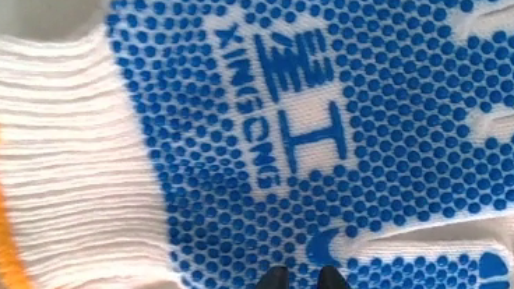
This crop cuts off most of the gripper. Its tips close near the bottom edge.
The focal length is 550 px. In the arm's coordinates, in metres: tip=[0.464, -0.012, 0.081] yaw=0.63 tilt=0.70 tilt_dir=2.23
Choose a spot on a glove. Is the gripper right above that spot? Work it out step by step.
Glove: at (359, 60)
Where the gripper would land: (305, 266)
Error right in the picture ≈ 0.015 m
Error up in the picture ≈ 0.058 m
Picture right, in the arm's axes = (cos(yaw), sin(yaw)) = (cos(0.63), sin(0.63)) = (0.808, 0.589)
Picture up, in the arm's axes = (-sin(yaw), cos(yaw)) = (-0.589, 0.808)
Move = error right × picture right + error up × picture up = 0.015 × (0.808, 0.589) + 0.058 × (-0.589, 0.808) = (-0.022, 0.056) m
Target = tip + move = (0.464, -0.012) + (-0.022, 0.056) = (0.442, 0.044) m
Length of the move = √((-0.022)² + 0.056²) = 0.060 m
Lined up (within 0.02 m)? 0.060 ≥ 0.02, so no
